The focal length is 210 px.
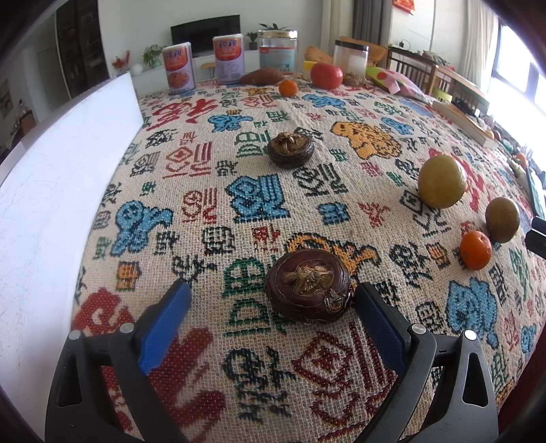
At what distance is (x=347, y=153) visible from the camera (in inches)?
7.82

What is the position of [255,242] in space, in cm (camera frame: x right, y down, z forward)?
(-0.9, 1.1, 13.5)

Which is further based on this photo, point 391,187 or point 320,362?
point 391,187

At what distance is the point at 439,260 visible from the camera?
12.0cm

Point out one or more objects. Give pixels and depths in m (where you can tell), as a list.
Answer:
- dark brown water chestnut [307, 290]
- white board [51, 204]
- patterned cloth [259, 201]: 0.157 m

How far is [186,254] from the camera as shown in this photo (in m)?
0.129

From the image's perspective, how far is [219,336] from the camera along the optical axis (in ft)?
0.321

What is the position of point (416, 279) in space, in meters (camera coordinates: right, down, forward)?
(0.099, 0.036, 0.114)

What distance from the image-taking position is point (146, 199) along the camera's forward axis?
161mm

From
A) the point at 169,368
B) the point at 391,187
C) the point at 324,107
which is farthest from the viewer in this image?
the point at 324,107

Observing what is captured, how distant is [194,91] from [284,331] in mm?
462

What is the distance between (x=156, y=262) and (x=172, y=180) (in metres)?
0.084

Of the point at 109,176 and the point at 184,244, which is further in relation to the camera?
the point at 109,176

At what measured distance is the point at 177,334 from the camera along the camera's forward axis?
0.097m

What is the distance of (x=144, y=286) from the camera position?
0.113 meters

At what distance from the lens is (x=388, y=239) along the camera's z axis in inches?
5.27

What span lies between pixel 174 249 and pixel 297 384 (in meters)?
0.111

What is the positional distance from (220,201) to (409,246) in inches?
5.76
